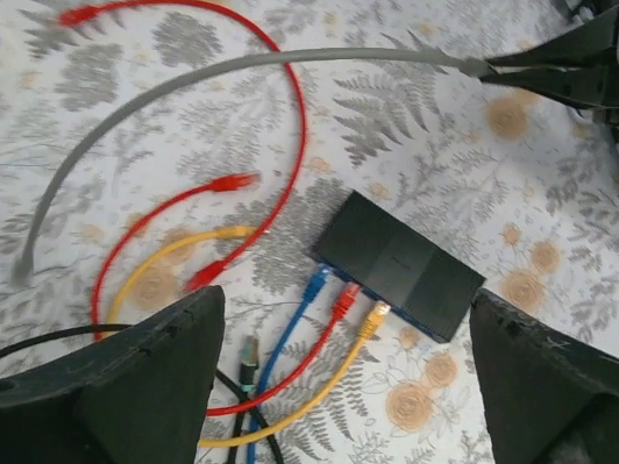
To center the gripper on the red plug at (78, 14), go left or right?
left
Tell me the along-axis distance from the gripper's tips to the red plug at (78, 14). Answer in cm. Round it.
36
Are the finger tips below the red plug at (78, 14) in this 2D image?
yes
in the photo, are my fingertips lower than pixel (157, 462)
no
